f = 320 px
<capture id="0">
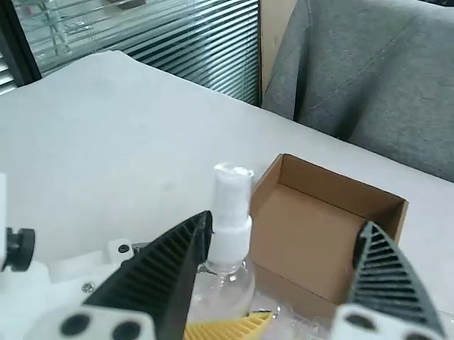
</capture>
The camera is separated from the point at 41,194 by 44.1 centimeters.
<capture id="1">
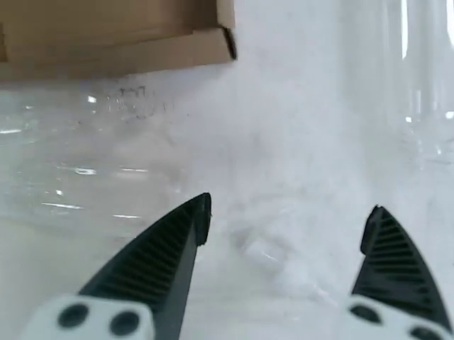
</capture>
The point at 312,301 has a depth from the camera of 20.0 centimeters.
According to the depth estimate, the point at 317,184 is 20.0 centimeters from the camera.
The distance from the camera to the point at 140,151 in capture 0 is 51.3 centimeters.
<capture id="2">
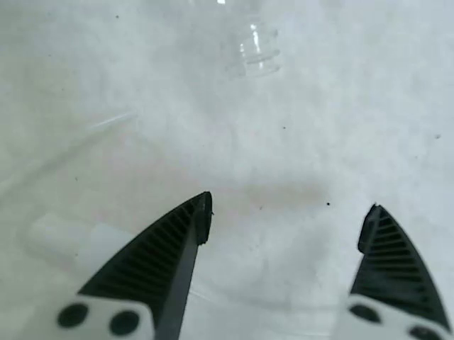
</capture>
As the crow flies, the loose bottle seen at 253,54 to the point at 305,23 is 2.6 centimeters.
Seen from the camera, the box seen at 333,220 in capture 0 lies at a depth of 43.1 centimeters.
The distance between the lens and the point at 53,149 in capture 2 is 14.3 centimeters.
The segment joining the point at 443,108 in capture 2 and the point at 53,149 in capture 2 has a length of 17.6 centimeters.
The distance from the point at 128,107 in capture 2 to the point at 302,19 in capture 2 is 8.6 centimeters.
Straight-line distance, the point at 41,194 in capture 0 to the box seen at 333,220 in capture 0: 40.1 centimeters.
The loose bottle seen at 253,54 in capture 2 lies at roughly 14.2 centimeters from the camera.
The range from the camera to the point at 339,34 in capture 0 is 46.0 centimeters.
